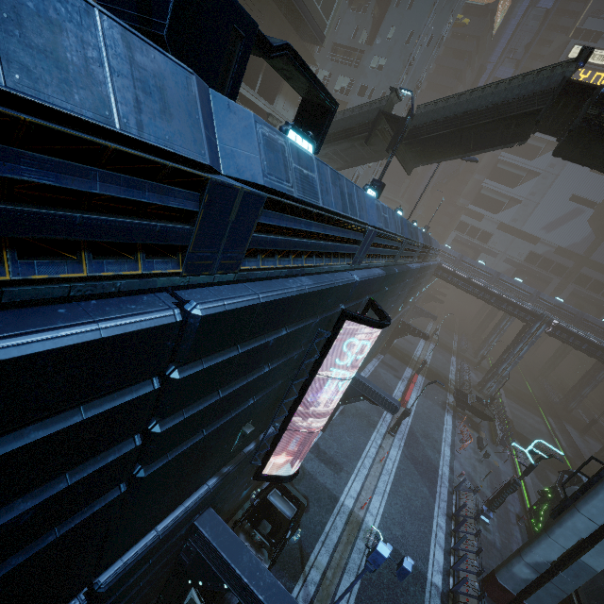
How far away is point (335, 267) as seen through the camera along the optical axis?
7.73 metres

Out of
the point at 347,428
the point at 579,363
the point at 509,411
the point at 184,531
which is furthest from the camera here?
the point at 579,363

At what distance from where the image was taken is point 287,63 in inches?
266

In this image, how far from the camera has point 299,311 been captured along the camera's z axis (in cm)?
603

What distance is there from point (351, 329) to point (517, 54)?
79849mm

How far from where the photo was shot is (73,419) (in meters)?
2.75

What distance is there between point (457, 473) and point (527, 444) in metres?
18.2

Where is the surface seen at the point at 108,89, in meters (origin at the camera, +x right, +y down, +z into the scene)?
(-1.44, -1.58, 2.24)

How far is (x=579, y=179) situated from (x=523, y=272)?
20208 millimetres

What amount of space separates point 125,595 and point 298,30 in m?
34.7

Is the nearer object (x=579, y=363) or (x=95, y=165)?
(x=95, y=165)

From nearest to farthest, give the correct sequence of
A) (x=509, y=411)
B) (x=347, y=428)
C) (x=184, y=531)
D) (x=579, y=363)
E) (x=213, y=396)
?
(x=213, y=396) < (x=184, y=531) < (x=347, y=428) < (x=509, y=411) < (x=579, y=363)

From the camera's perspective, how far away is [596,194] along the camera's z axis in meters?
59.8

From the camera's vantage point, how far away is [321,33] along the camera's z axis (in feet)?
82.4

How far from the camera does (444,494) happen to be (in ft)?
64.8

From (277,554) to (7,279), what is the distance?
13.2 meters

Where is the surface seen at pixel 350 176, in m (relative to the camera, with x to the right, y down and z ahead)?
(6.08, -15.76, 37.78)

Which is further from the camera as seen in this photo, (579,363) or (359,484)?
(579,363)

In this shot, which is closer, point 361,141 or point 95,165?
point 95,165

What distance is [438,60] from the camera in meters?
55.0

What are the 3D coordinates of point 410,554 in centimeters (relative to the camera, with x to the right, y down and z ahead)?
(540, 1260, 1508)

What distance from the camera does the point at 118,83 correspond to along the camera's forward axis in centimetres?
231

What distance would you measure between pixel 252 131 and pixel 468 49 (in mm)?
70832
